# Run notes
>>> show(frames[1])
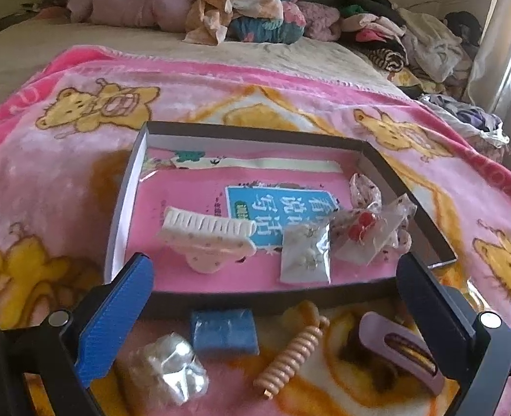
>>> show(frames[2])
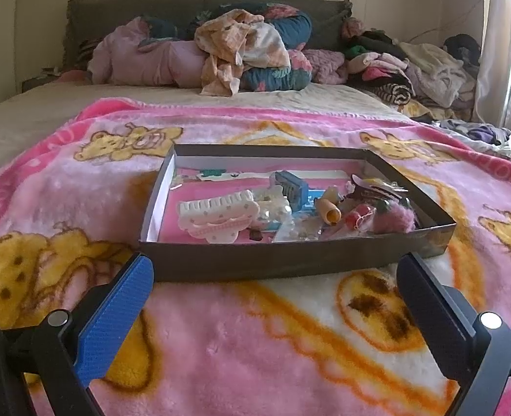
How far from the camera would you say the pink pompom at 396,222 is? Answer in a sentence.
The distance from the camera to the pink pompom at 396,222 is 24.1 cm.
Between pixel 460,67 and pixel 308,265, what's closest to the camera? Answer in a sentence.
Of pixel 460,67 and pixel 308,265, the camera is closer to pixel 308,265.
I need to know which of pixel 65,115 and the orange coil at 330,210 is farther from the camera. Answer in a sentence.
When pixel 65,115 and the orange coil at 330,210 are compared by camera distance, the farther is pixel 65,115.
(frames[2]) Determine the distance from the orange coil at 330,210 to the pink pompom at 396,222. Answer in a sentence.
Measured in 3D, the distance from the orange coil at 330,210 to the pink pompom at 396,222 is 6.4 cm.
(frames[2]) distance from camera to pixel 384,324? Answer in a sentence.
The camera is separated from pixel 384,324 by 20.0 cm.
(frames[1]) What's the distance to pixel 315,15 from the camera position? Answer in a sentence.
Pixel 315,15 sits 139.7 cm from the camera.
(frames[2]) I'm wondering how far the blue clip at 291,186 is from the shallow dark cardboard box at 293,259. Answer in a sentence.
The direct distance between the shallow dark cardboard box at 293,259 and the blue clip at 291,186 works out to 11.6 cm.
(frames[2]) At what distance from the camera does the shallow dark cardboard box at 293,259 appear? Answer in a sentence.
From the look of it, the shallow dark cardboard box at 293,259 is 23.6 cm from the camera.
